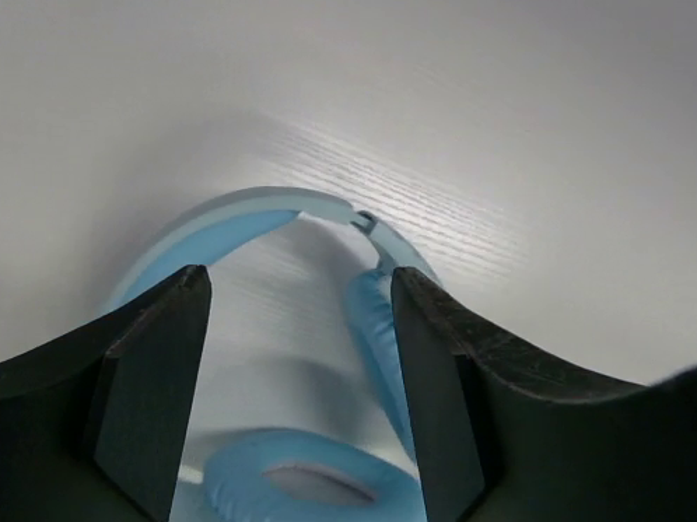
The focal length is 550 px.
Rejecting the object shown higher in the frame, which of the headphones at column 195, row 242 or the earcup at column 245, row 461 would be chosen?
the earcup
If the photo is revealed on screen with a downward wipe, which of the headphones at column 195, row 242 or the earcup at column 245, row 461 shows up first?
the headphones
